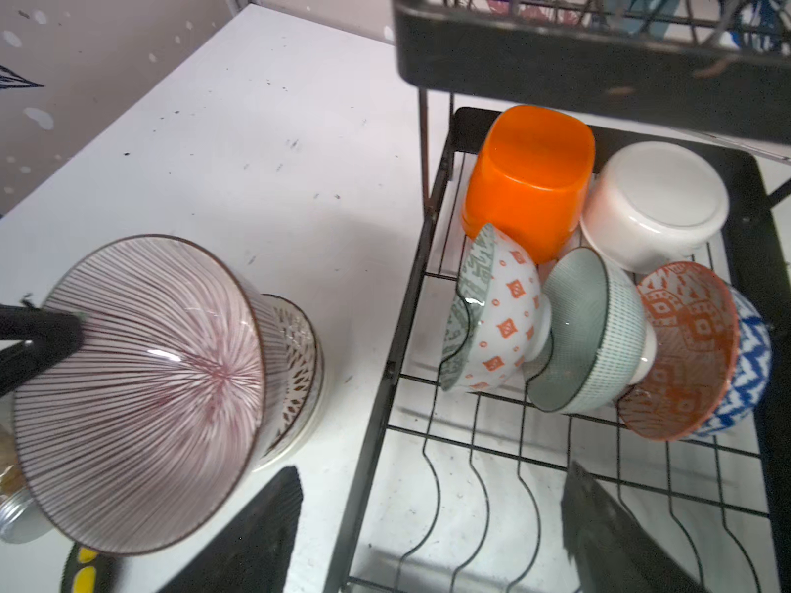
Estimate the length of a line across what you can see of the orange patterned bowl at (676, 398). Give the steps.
Actual span ≈ 10.8 cm
Edges: (667, 440), (698, 264)
Apparent span = √((698 - 667)² + (440 - 264)²) = 179 px
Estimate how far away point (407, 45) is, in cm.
8.5
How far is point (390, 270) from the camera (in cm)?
33.6
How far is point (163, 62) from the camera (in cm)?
51.1
